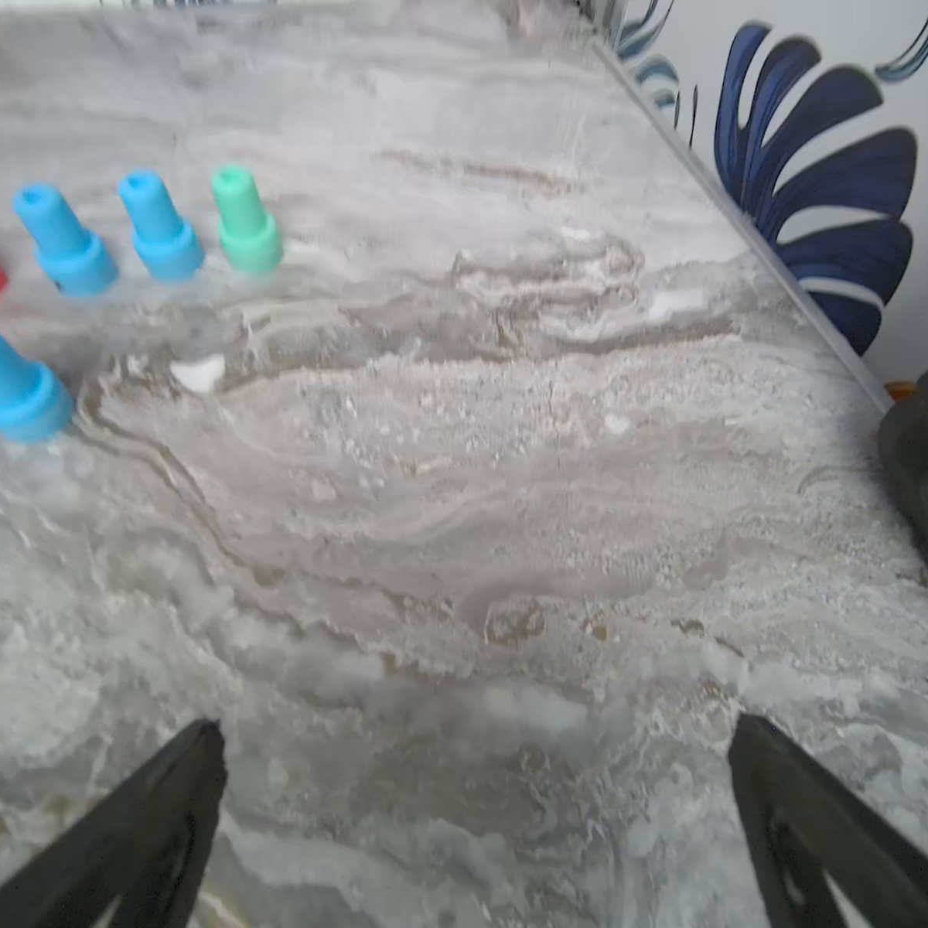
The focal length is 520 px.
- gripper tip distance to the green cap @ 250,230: 23 cm
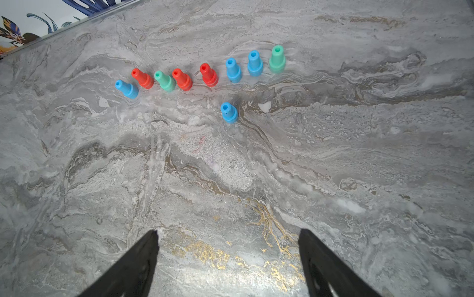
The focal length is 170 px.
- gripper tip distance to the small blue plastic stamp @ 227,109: 19 cm
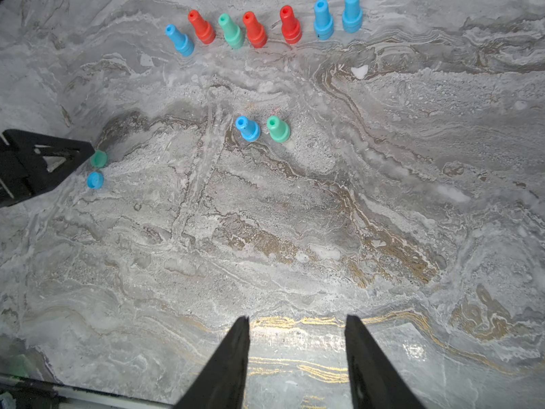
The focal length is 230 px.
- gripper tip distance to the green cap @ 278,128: 23 cm
